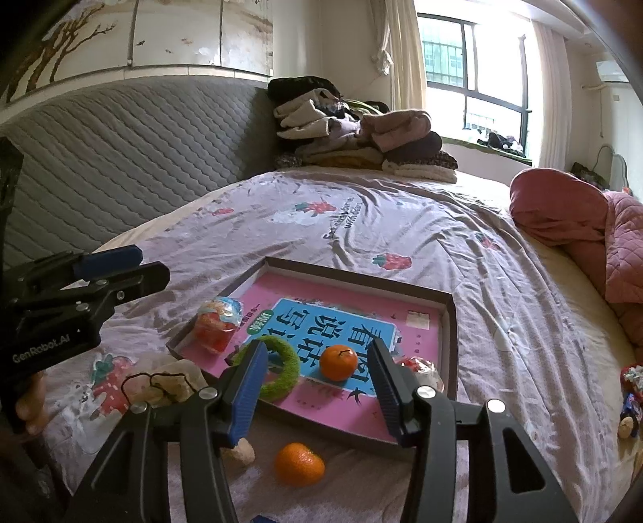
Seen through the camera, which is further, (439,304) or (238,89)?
(238,89)

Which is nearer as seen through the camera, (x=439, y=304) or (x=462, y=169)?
(x=439, y=304)

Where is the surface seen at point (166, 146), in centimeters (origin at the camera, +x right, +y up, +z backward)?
(-56.3, 49.9, -68.1)

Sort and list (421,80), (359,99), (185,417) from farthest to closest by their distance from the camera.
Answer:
(359,99) > (421,80) > (185,417)

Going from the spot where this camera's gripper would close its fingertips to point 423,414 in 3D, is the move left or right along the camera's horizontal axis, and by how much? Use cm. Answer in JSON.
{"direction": "right", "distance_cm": 3.3}

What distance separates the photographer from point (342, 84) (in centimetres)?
208.4

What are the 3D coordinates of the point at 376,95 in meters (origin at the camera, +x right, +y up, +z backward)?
(0.616, 1.994, -2.044)

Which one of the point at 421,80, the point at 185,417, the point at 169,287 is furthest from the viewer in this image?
the point at 421,80

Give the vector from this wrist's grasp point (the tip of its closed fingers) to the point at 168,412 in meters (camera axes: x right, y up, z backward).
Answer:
(-0.055, -0.010, 0.062)

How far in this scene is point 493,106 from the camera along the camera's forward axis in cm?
199.6

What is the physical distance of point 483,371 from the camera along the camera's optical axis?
0.764 feet

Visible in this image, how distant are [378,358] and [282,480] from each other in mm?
153

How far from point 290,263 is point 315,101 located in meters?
1.19

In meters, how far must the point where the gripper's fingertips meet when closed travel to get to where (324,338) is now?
0.17

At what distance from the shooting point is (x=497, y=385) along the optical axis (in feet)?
0.69

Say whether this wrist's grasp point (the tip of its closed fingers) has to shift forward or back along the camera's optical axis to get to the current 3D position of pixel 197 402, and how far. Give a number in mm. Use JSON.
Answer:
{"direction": "back", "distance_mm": 59}

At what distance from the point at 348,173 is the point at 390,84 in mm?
1969

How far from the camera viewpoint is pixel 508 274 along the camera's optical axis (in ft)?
1.26

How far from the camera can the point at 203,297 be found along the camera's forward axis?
36.1 centimetres

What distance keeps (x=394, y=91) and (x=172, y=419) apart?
2.81 meters

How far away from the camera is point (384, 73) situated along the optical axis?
182.9 centimetres

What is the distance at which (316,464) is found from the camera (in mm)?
150

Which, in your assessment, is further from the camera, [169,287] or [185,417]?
[169,287]

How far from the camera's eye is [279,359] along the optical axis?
267 mm

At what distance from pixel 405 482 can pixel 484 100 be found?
3782 mm

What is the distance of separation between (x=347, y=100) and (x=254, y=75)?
71.8 cm

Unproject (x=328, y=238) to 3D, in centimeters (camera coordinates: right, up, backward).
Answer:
(1.9, 9.0, -50.8)
